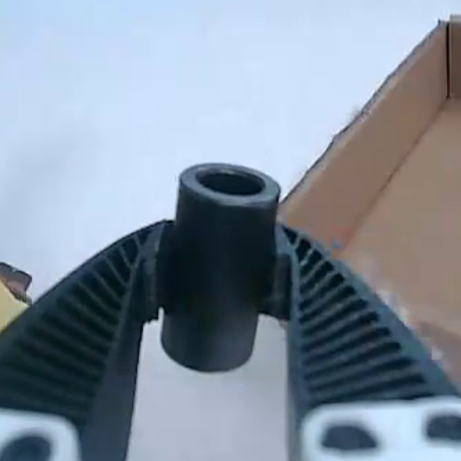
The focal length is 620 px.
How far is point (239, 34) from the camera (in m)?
0.401
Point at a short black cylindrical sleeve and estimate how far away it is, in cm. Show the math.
Location: (224, 290)
Endpoints: (169, 257), (273, 280)
Span in the image = sqrt((273 - 169)**2 + (280 - 257)**2) = 107 px
Real span ~ 2.0 cm
Distance = focal length * real span / span in the image = 620 * 2.0 / 107 = 11.6 cm
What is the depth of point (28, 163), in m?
0.347
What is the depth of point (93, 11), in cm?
49.6
